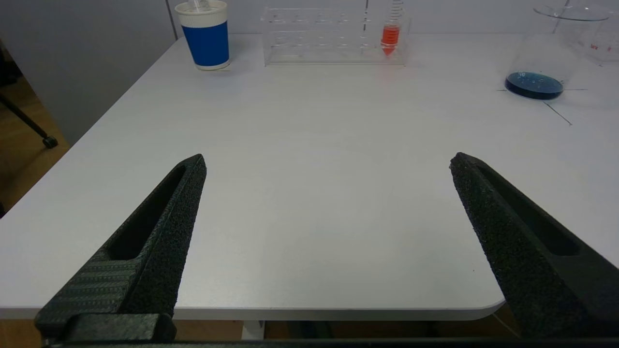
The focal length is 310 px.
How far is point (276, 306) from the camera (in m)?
0.212
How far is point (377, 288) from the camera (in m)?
0.221
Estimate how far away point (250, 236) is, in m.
0.257
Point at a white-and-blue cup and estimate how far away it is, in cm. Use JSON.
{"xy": [205, 23], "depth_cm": 46.6}
